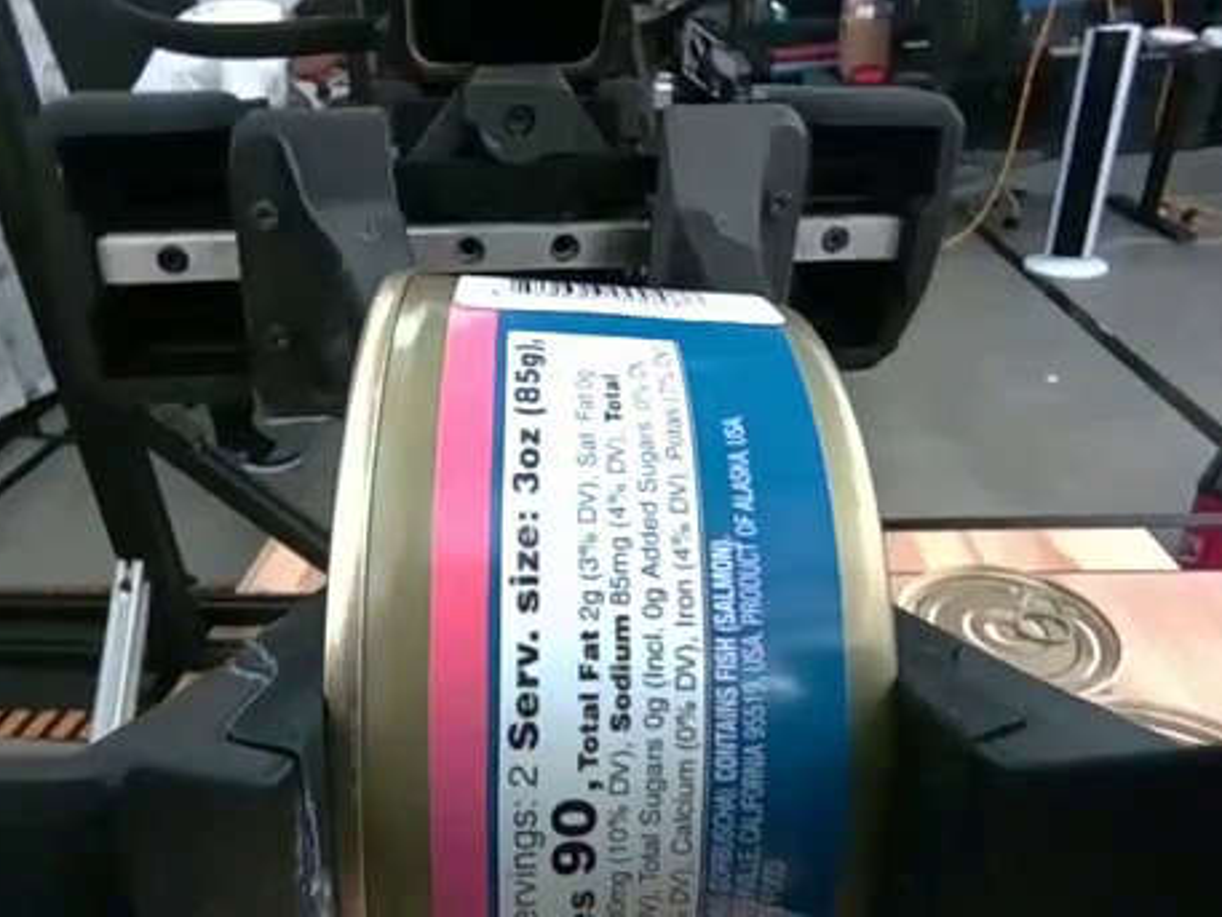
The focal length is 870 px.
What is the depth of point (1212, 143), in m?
4.285
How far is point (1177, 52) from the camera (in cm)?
362.9
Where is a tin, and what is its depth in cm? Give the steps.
Pixel: (611, 650)
Edges: (330, 596), (886, 596)
Apparent span = 886 − 330 = 556 px
Actual span ≈ 4.5 cm
Depth = focal length × actual span / apparent span = 870 × 4.5 / 556 = 7.0 cm
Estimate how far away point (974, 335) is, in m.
3.059
